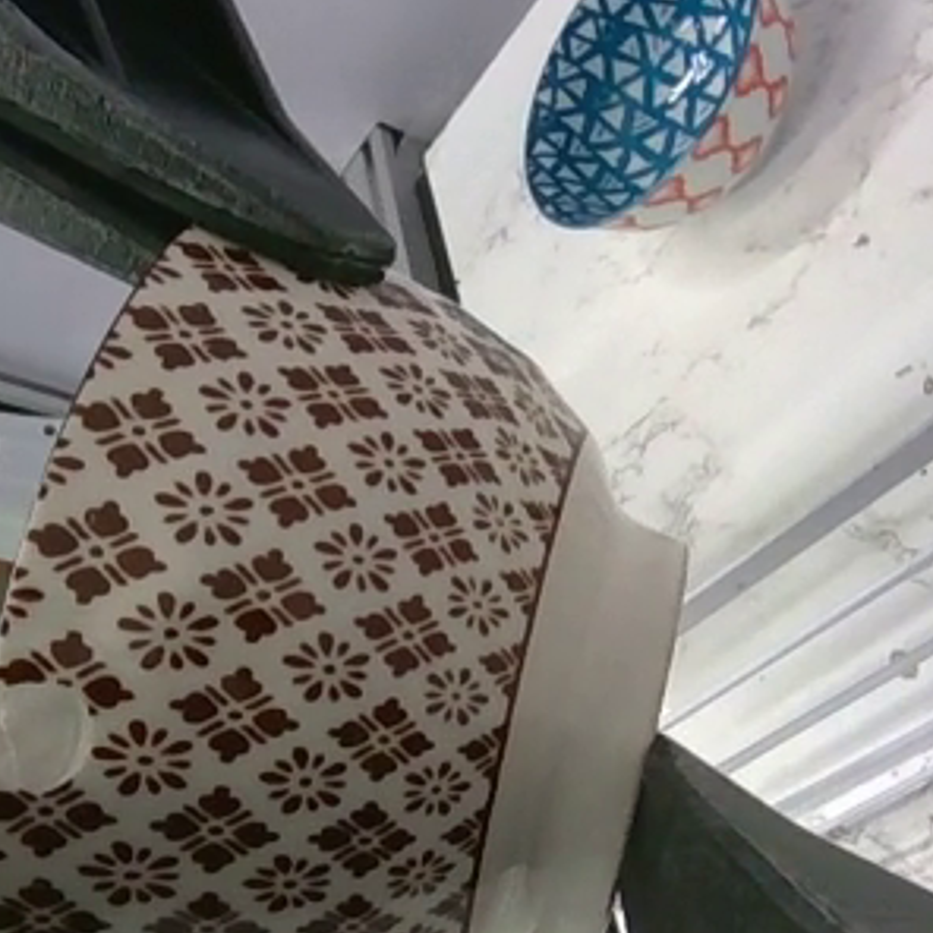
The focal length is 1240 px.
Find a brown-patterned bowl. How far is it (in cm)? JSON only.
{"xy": [335, 638], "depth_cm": 12.0}
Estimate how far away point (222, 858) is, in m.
0.120
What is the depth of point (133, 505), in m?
0.118
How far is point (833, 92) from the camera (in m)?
0.434
